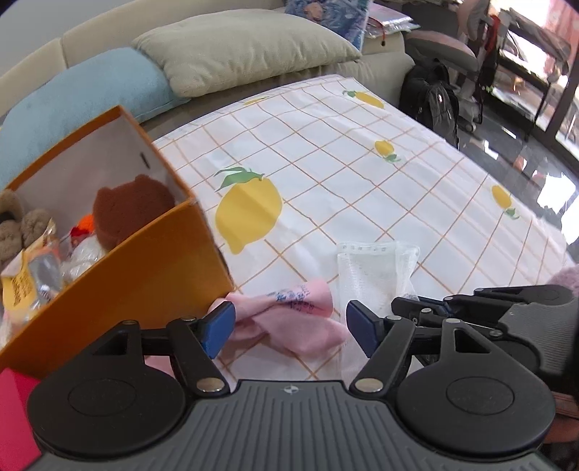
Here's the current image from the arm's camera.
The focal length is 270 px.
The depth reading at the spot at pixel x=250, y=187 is 29.4 cm.
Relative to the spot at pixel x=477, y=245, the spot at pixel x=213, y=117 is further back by 12.8 cm.
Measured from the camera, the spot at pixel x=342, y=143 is 34.1 cm away.
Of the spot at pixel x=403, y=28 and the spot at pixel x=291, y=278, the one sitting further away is the spot at pixel x=403, y=28.
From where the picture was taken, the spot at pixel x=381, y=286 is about 22.3 cm away.
